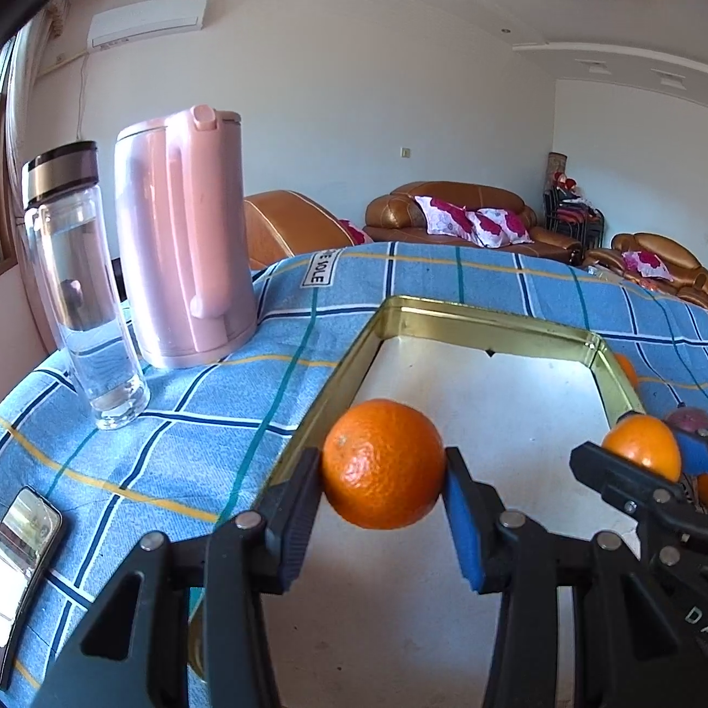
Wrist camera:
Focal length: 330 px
> How wide is the smaller glossy orange fruit @ column 383, row 463, for grasping purposes, in metres? Tell me briefly.
I'd put it at 0.040 meters.
> How far do you reckon the gold tin tray @ column 404, row 323 is from the smaller glossy orange fruit @ column 383, row 463, in metres? Tell me briefly.
It's about 0.209 meters.
